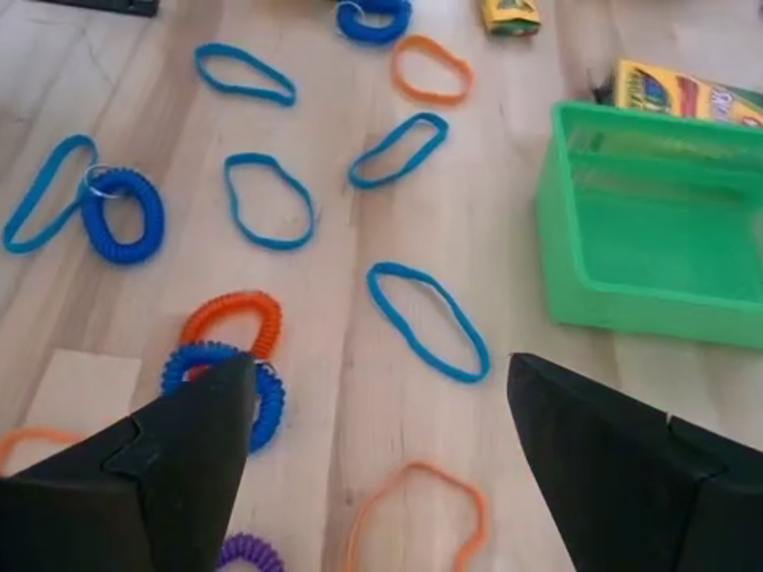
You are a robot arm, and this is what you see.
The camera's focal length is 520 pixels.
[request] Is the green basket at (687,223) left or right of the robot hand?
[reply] Right!
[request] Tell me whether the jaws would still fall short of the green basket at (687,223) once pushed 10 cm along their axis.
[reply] Yes
